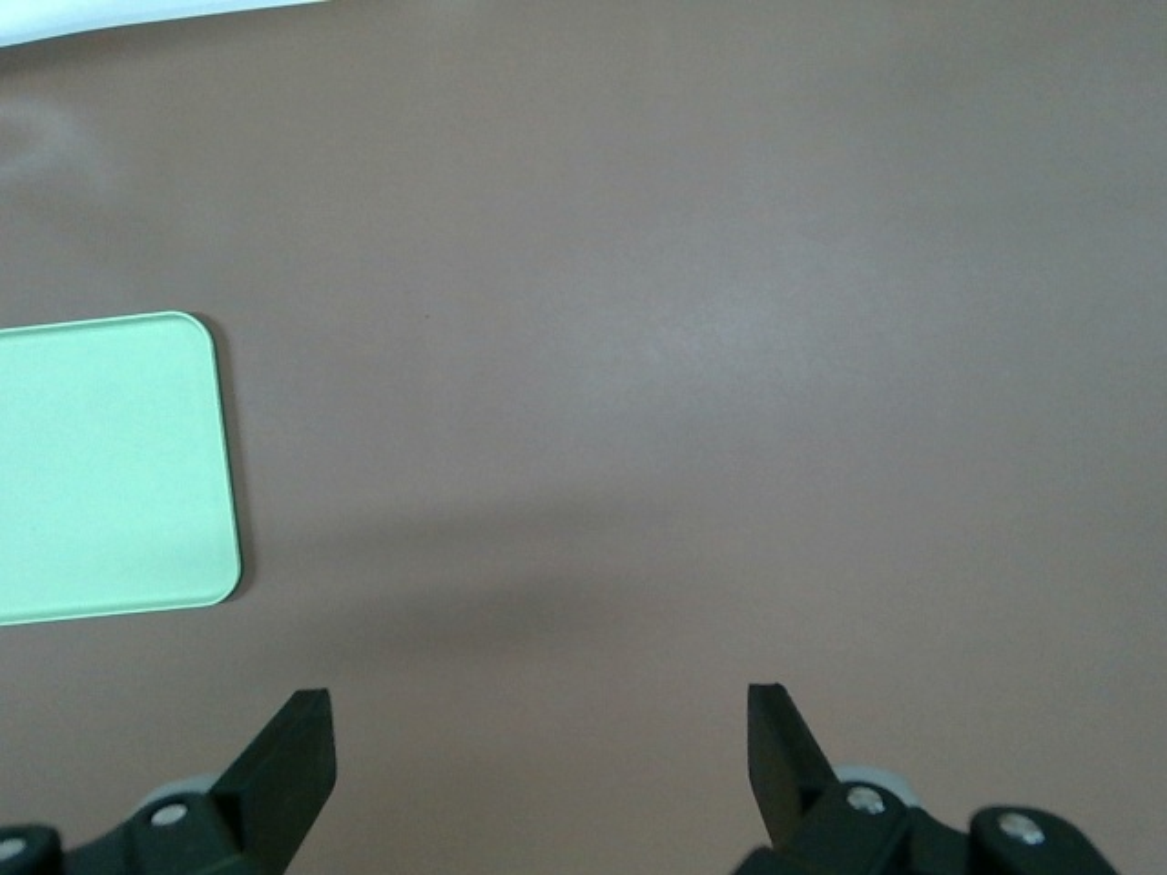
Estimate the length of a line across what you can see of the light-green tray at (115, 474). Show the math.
True size ≈ 26.5 cm
Edges: (94, 321), (122, 611)
Size in pixels = √((122 − 94)² + (611 − 321)²) = 291 px
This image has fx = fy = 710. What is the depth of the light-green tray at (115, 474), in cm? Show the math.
Depth = focal length × true size ÷ size in pixels = 710 × 26.5 ÷ 291 = 64.7 cm
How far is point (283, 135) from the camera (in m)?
0.62
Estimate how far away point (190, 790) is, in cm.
11.1
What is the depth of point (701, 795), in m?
0.64
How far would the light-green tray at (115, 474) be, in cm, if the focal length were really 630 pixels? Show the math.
Depth = focal length × true size ÷ size in pixels = 630 × 26.5 ÷ 291 = 57.4 cm
